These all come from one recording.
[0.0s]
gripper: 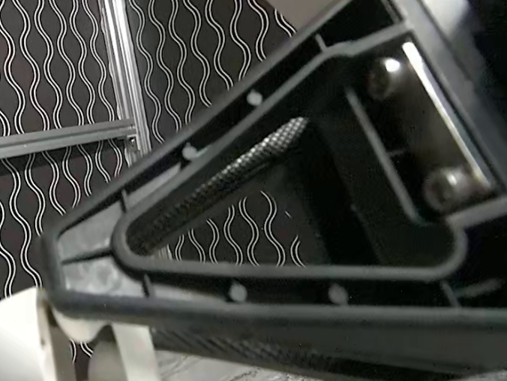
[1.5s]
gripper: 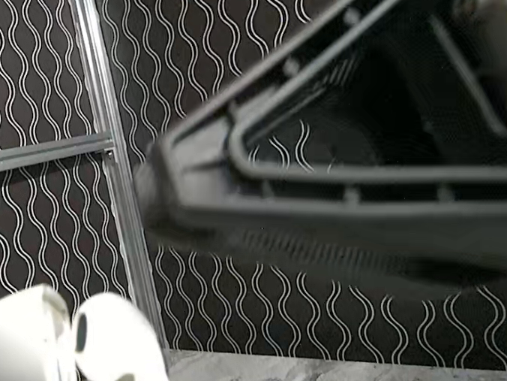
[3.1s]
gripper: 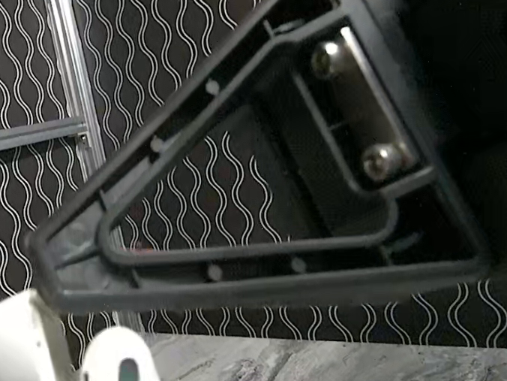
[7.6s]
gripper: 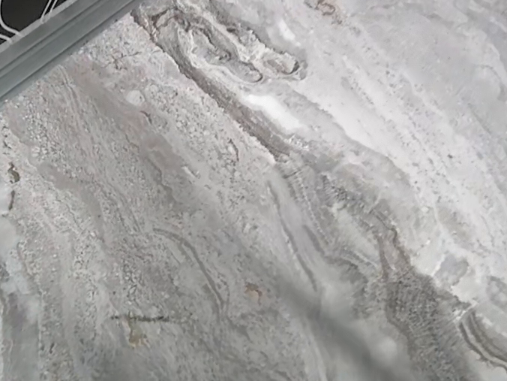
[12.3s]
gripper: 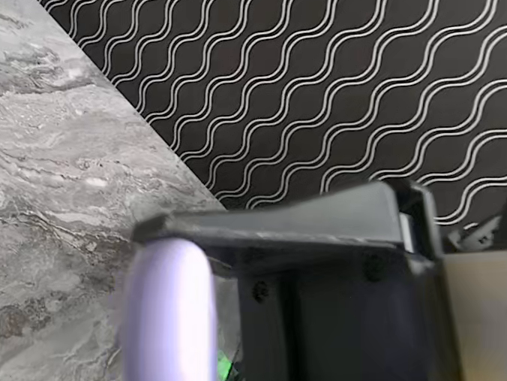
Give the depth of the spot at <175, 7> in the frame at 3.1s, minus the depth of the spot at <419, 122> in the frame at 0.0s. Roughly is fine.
76 centimetres
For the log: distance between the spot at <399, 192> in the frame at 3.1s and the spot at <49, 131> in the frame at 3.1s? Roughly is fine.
~86 centimetres
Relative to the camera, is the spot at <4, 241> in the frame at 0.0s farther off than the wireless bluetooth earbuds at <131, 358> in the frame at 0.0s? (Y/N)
Y
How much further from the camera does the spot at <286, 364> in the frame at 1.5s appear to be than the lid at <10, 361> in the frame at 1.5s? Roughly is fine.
~75 centimetres
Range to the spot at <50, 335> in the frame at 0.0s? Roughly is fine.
~8 centimetres
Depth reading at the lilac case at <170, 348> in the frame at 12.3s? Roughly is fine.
~11 centimetres
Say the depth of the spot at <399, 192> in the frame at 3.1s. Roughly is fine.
~10 centimetres
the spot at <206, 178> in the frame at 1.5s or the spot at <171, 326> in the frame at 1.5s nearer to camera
The spot at <206, 178> in the frame at 1.5s
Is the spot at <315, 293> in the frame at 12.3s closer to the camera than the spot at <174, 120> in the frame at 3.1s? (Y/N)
N
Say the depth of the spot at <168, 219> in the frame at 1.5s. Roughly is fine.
~9 centimetres
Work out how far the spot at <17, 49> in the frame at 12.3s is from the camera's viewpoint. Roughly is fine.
~61 centimetres
